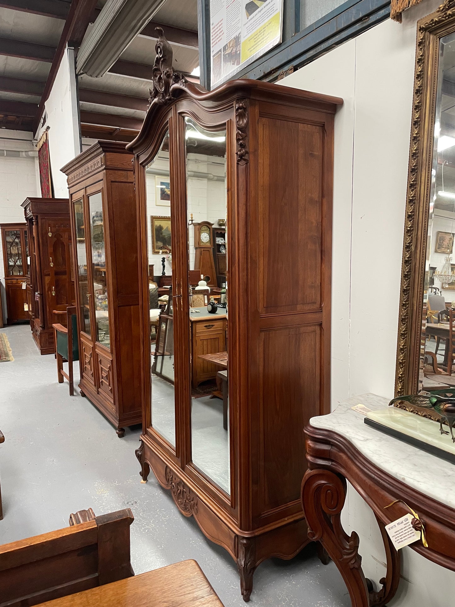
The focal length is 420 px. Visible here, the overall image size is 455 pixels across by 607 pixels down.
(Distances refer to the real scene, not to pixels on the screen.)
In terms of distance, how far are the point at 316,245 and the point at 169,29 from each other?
4136 mm

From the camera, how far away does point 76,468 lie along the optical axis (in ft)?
9.80

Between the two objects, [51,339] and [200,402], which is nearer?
[200,402]

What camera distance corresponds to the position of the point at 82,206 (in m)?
4.00

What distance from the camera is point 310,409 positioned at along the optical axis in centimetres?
198

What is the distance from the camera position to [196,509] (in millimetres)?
2150

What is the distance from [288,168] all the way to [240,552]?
166cm

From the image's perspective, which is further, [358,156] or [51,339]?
[51,339]

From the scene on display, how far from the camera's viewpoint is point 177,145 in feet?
6.90

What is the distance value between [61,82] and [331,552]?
6.43 meters

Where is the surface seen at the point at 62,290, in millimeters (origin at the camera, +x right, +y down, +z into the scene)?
(-2594, -198, 6609)

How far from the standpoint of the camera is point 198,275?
209 centimetres

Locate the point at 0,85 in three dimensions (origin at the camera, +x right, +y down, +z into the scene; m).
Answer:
(-3.74, -3.59, 6.91)

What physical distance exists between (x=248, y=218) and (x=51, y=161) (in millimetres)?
6566

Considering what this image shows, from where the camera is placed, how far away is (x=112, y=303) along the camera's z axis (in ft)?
11.3

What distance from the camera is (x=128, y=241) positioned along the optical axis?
344 cm

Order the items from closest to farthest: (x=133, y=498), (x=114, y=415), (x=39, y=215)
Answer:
(x=133, y=498)
(x=114, y=415)
(x=39, y=215)

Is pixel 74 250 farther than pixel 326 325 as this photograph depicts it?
Yes

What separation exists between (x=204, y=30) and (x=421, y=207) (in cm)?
202

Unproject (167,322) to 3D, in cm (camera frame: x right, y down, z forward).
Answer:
(-34, 11, 242)

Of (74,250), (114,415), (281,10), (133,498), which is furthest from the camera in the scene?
(74,250)

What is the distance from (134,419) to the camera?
3584 millimetres

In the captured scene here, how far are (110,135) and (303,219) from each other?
7.80 metres
